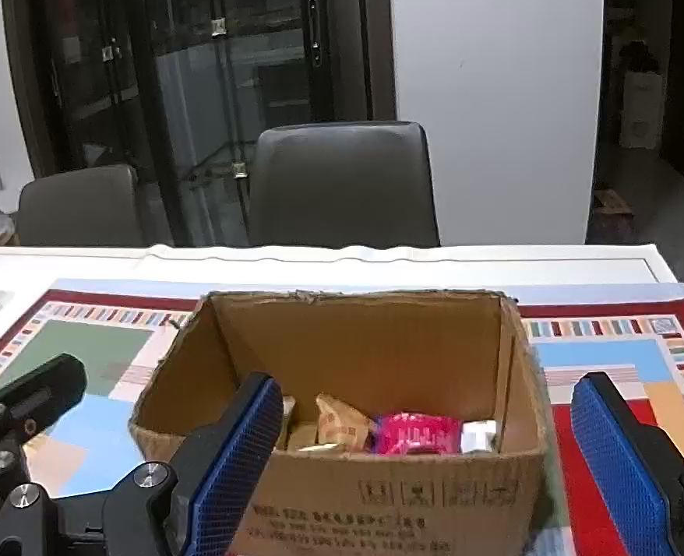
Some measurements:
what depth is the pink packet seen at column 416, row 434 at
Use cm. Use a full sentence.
In camera coordinates, the pink packet seen at column 416, row 434 has a depth of 35.9 centimetres.
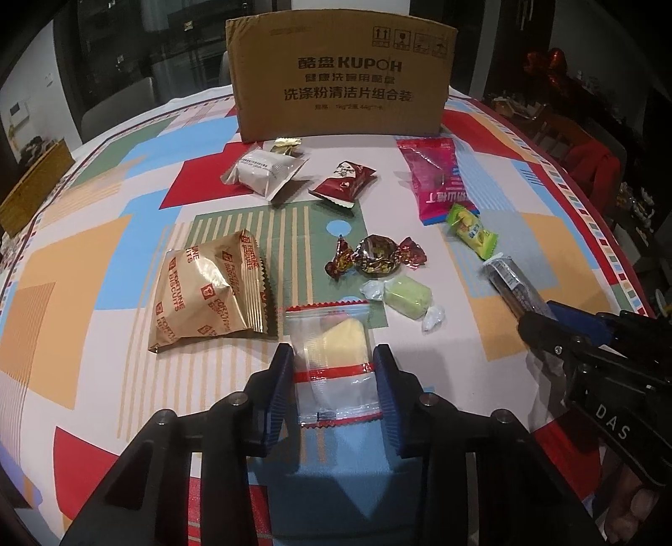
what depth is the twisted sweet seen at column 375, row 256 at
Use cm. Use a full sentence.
In camera coordinates, the twisted sweet seen at column 375, row 256 has a depth of 14.7 centimetres.
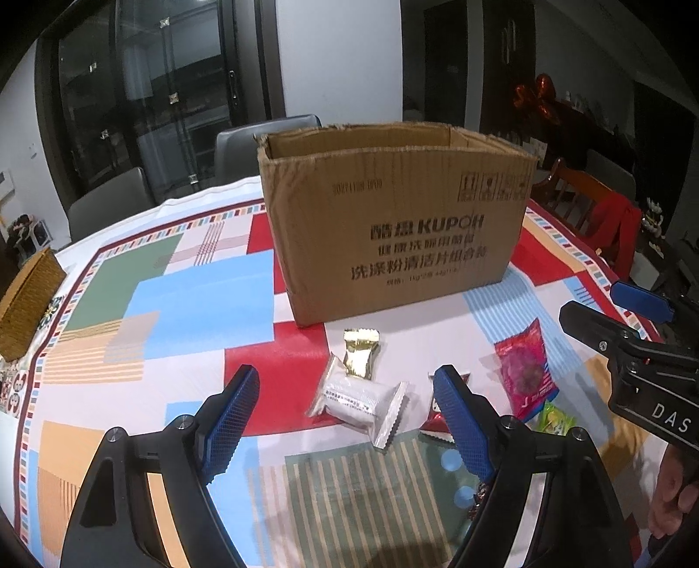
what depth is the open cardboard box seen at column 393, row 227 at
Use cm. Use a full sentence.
In camera coordinates, the open cardboard box seen at column 393, row 227 has a depth of 19.1 centimetres.
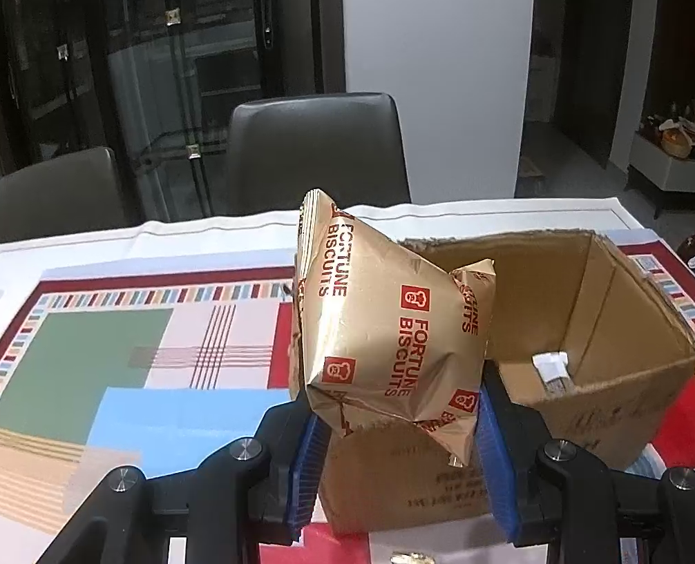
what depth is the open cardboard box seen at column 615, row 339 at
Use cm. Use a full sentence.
In camera coordinates, the open cardboard box seen at column 615, row 339 has a depth of 27.9 centimetres.
